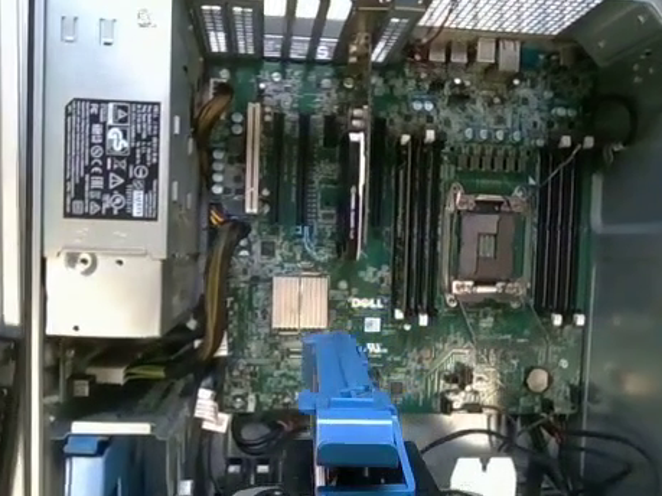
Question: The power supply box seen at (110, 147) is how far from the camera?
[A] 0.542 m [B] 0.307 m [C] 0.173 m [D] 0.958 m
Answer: B

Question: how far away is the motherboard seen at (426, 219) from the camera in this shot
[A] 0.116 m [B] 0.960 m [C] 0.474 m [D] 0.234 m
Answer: C

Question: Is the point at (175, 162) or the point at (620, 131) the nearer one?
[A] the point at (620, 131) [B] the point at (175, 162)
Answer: B

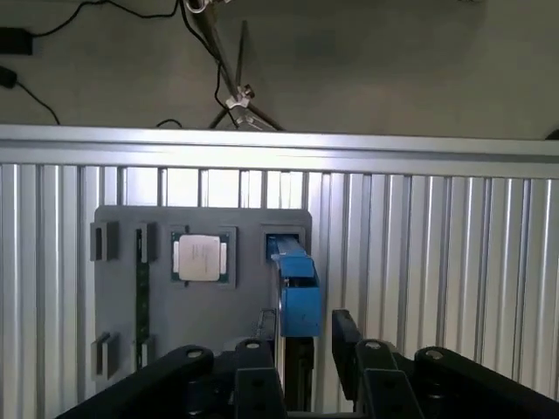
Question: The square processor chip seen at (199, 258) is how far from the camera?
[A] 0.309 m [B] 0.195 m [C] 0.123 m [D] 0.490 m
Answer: A

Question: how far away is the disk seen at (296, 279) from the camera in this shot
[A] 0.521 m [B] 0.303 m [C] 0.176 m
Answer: C

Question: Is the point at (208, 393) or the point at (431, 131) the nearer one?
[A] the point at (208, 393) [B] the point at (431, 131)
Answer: A

